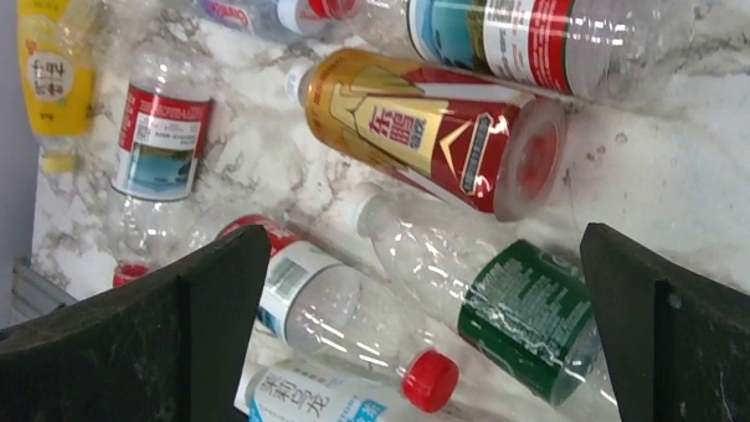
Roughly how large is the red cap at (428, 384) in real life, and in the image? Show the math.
True size ≈ 3.0 cm
Edges: (416, 406), (445, 356)
Size in the image = √((445 - 416)² + (406 - 356)²) = 58 px
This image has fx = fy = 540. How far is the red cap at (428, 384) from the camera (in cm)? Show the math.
Distance = focal length · true size / size in the image = 540 · 3.0 / 58 = 27.9 cm
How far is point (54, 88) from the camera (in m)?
0.565
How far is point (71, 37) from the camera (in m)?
0.515
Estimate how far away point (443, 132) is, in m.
0.262
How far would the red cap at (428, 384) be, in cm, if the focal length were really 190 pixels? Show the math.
Distance = focal length · true size / size in the image = 190 · 3.0 / 58 = 9.8 cm
